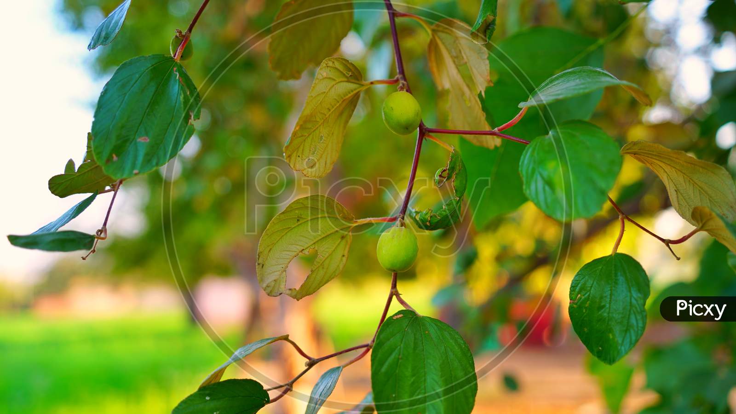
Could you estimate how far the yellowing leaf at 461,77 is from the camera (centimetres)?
Around 30.3cm.
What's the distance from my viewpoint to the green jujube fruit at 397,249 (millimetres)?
Around 250mm.
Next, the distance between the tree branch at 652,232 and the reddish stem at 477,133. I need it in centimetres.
Around 8.4cm.
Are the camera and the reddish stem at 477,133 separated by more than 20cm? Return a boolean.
True
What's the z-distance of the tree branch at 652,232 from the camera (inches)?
Around 10.2in.
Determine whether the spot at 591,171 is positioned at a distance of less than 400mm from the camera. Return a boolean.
True
